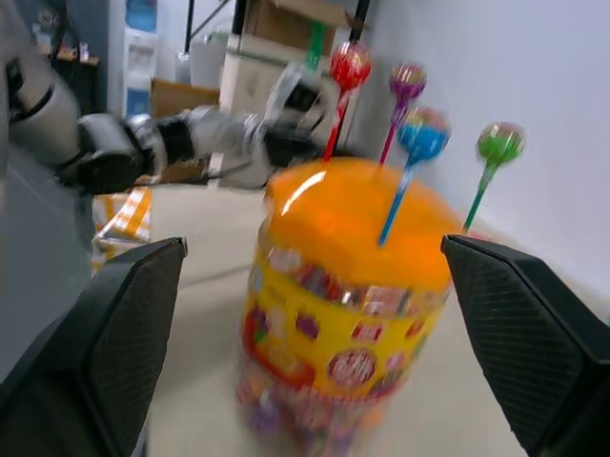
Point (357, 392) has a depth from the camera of 0.24 m.
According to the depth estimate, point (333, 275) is 0.21 m from the camera.
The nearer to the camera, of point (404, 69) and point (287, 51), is point (404, 69).
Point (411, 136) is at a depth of 0.17 m.
